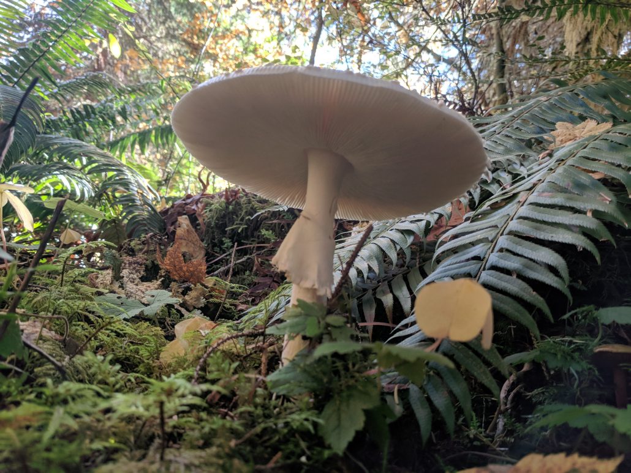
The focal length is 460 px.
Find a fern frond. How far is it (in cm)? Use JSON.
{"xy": [540, 222], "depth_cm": 27.6}
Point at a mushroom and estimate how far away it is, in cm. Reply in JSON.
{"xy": [328, 153], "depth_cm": 27.2}
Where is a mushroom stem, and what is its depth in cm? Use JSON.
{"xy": [313, 237], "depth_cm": 25.3}
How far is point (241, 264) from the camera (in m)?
0.488
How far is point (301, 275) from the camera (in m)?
0.247
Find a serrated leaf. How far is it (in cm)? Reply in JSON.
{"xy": [136, 305], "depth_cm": 34.3}
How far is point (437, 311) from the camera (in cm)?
17.0
